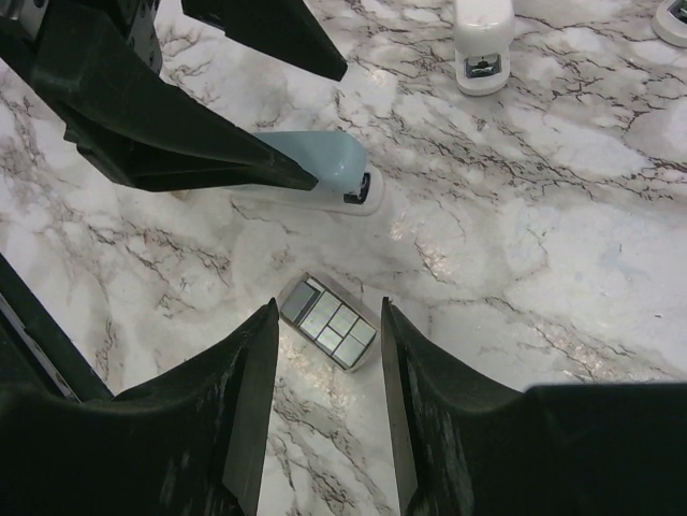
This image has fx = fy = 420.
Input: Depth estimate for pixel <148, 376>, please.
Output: 271mm
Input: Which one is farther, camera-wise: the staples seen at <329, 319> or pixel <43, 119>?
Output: pixel <43, 119>
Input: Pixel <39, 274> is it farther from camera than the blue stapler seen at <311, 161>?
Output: yes
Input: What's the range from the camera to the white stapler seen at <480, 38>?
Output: 201mm
